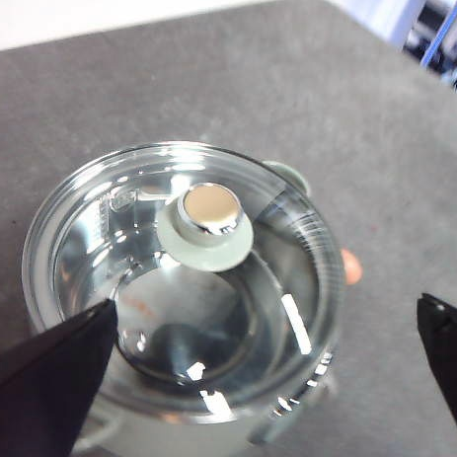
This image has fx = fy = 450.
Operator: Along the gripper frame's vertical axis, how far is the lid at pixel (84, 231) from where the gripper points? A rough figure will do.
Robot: 62mm down
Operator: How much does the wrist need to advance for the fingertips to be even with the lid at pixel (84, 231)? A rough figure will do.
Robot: About 218mm
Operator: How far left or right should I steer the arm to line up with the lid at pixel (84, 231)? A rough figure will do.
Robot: 146mm left
